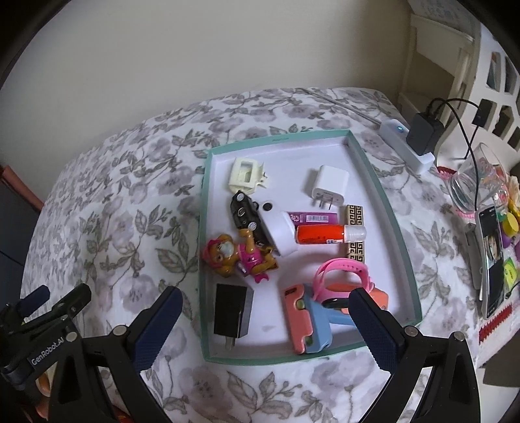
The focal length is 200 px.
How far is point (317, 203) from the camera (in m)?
0.254
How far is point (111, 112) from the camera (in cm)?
42.7
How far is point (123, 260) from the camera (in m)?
0.263
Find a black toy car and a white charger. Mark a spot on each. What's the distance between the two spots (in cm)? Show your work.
Black toy car: pixel (244, 213), depth ≈ 22.6 cm
White charger: pixel (331, 182), depth ≈ 23.4 cm
Gap across the image ≈ 11.3 cm
Depth gap = 23.4 - 22.6 = 0.8 cm
Straight-line distance = √(gap across the image² + depth gap²) = √(11.3² + 0.8²) = 11.3 cm
